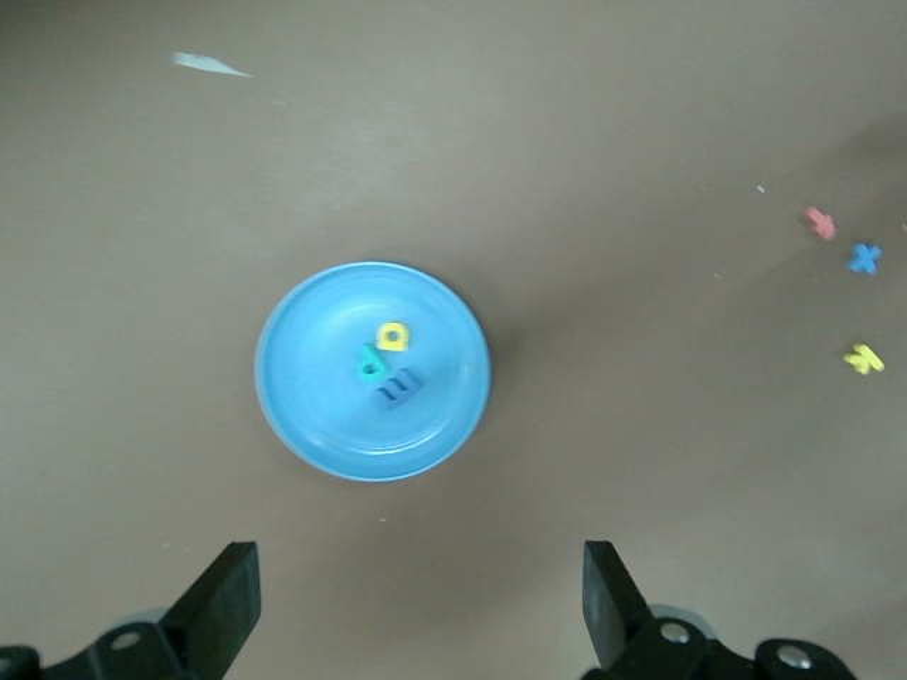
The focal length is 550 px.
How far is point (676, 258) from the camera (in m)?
0.496
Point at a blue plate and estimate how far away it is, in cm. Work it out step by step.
Pixel: (373, 414)
Opposite edges: (255, 371), (489, 371)
Size in pixels = 489 − 255 = 234 px
Physical size ≈ 19.9 cm
Distance from the camera = focal length × physical size / size in pixels = 550 × 19.9 / 234 = 46.8 cm
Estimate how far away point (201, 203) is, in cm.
45.5
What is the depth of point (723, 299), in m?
0.508
